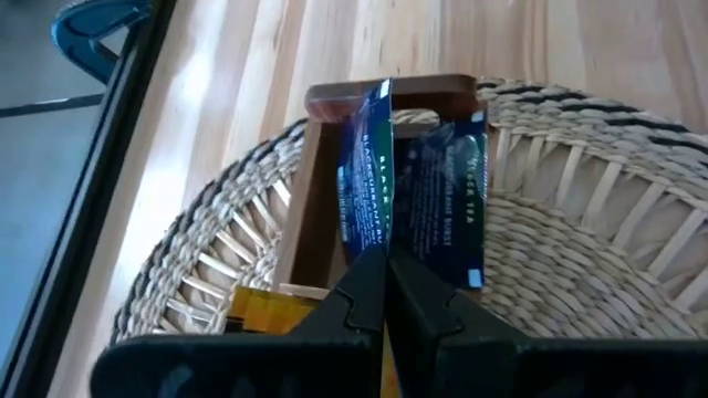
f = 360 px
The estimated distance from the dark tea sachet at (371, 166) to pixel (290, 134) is 13 cm.
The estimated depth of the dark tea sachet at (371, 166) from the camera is 11 cm.
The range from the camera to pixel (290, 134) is 23 cm.
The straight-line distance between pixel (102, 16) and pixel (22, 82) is 277 cm.
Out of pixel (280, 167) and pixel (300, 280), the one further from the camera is pixel (280, 167).
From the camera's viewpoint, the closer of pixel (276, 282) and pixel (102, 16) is pixel (276, 282).
